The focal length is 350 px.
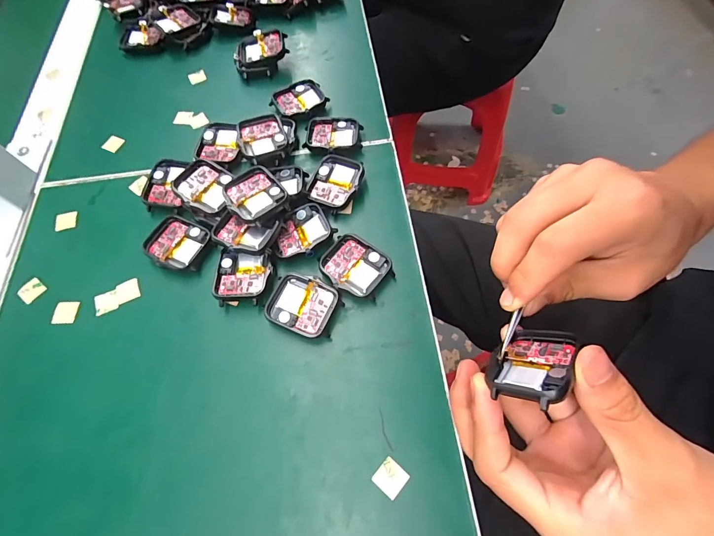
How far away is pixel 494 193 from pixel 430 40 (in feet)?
2.044

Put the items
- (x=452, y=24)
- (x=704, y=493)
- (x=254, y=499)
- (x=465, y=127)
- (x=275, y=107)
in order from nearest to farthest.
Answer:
(x=704, y=493), (x=254, y=499), (x=275, y=107), (x=452, y=24), (x=465, y=127)

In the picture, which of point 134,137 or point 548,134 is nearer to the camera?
point 134,137

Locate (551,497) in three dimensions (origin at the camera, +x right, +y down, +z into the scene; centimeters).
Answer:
(8.8, 10.4, 16.0)

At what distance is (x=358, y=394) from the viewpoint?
0.215 m

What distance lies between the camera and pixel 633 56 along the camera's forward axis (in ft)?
4.165

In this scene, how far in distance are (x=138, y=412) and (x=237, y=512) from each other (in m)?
0.084

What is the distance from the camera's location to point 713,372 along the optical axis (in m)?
0.294

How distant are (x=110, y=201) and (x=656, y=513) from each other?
0.384 m

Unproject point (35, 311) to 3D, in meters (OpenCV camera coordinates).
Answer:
(-0.225, 0.031, 0.249)

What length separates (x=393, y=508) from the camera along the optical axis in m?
0.190

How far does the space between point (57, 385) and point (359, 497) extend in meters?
0.202

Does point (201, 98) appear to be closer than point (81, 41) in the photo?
Yes

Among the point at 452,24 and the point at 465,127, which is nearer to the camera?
the point at 452,24

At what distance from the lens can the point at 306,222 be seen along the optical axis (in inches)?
10.23

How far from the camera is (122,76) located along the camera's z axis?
0.355 meters

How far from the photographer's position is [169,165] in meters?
0.286

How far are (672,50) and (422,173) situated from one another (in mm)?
1095

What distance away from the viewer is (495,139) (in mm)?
998

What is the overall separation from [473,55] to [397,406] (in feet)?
2.111

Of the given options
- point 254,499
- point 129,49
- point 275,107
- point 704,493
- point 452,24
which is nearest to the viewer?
point 704,493

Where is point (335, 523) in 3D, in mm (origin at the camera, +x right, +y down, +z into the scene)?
(-12, 137, 190)

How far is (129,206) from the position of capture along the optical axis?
0.282 m
